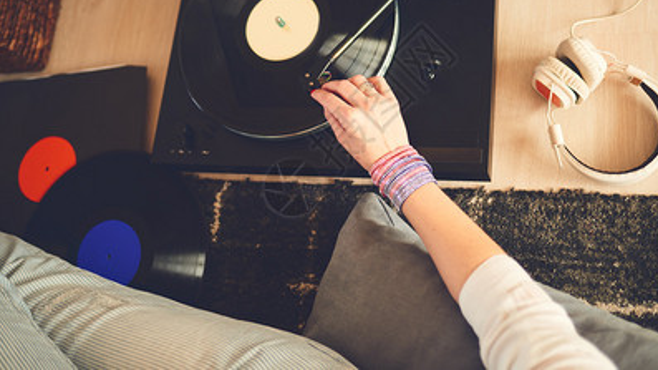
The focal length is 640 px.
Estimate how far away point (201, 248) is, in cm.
88.1
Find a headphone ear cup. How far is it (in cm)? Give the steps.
Position in the image: (559, 83)
Edge pixels: (536, 68), (582, 100)
Apparent size = √((582 − 536)² + (100 − 68)²) = 56 px
Physical size ≈ 7.1 cm
Depth = focal length × physical size ÷ apparent size = 640 × 7.1 ÷ 56 = 81.1 cm
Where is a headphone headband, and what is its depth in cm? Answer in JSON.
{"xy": [645, 165], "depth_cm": 80.8}
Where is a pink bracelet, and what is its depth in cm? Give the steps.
Position in the image: (401, 175)
Edge pixels: (380, 188), (425, 160)
Apparent size = √((425 − 380)² + (188 − 160)²) = 53 px
Physical size ≈ 6.0 cm
Depth = focal length × physical size ÷ apparent size = 640 × 6.0 ÷ 53 = 72.5 cm
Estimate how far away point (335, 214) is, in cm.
90.1
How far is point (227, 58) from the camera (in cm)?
89.1
